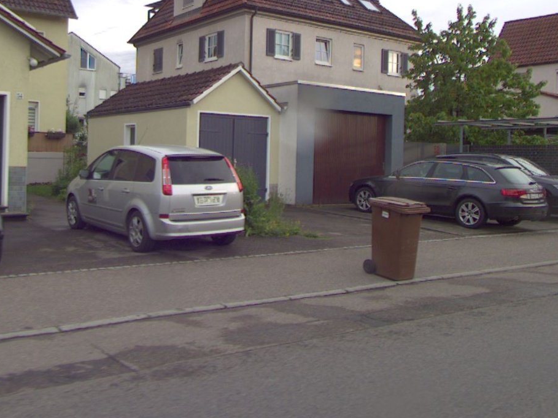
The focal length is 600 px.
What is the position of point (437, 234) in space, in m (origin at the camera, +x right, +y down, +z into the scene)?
(2.97, 0.44, 12.35)

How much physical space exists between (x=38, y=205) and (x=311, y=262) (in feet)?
26.5

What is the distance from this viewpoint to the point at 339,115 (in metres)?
18.0

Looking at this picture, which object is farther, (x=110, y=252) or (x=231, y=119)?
(x=231, y=119)

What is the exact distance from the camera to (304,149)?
55.6 feet

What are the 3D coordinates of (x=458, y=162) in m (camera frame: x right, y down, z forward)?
(3.94, -1.05, 14.47)

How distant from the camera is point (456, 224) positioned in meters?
14.1

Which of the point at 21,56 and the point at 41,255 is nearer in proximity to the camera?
the point at 41,255

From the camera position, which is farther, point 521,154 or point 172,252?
point 521,154

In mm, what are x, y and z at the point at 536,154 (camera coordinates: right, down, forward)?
(7919, -1703, 20555)

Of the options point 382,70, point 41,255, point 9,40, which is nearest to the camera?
point 41,255

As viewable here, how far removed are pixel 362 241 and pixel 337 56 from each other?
19.4 metres

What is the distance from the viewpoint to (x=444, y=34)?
25.7 metres

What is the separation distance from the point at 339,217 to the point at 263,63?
44.6 feet

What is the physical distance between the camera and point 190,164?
9051 mm

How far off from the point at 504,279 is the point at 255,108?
8.95m

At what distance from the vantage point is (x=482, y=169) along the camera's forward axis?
1405 centimetres

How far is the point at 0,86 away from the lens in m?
11.7

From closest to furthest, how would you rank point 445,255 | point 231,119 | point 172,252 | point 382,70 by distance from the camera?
point 172,252
point 445,255
point 231,119
point 382,70

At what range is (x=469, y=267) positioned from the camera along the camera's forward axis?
9832 millimetres

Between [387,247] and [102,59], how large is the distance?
50.1 m

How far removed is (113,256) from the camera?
27.6ft

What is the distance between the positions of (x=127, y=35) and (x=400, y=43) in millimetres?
14402
